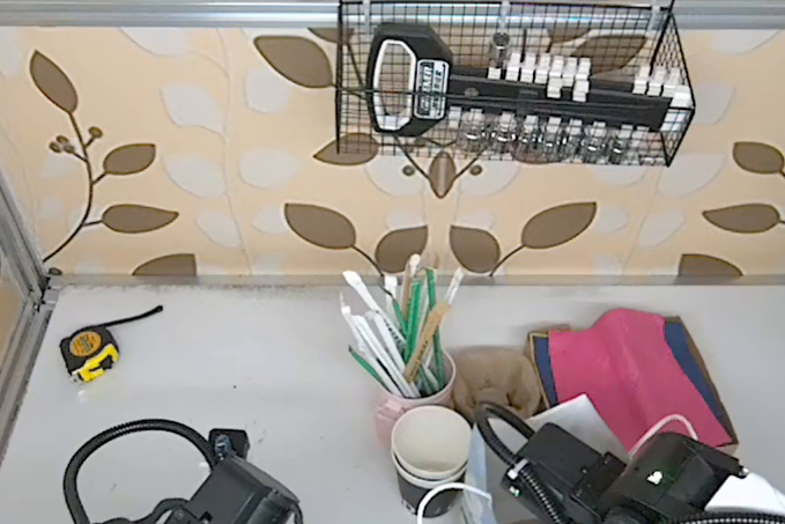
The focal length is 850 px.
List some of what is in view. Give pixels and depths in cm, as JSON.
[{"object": "yellow black tape measure", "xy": [90, 353], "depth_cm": 111.0}]
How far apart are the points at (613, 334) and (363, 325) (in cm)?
34.9
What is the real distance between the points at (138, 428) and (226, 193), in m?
0.53
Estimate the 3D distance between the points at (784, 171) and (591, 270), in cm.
28.1
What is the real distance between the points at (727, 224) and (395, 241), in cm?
46.2
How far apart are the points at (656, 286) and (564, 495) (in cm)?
71.8
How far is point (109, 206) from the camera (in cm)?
117.5
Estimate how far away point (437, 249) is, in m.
1.23
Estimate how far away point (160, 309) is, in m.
1.20
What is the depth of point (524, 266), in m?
1.24
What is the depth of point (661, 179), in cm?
112.8
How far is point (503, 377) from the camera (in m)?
1.09
